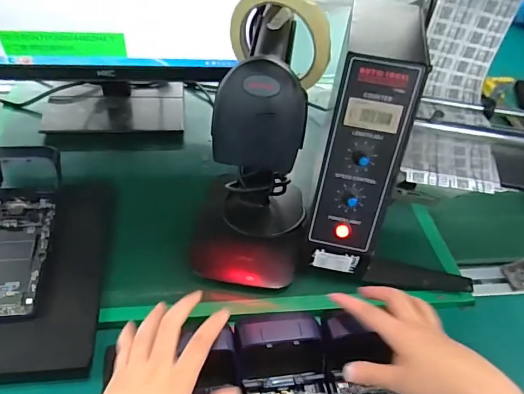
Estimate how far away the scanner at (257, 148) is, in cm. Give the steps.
Edge pixels: (283, 7), (239, 286)
Physical size ~ 28.0 cm
Apparent size = sqrt((283 - 239)**2 + (286 - 7)**2) = 282 px
Focal length ~ 430 px
Distance from the camera = focal length * physical size / apparent size = 430 * 28.0 / 282 = 42.7 cm
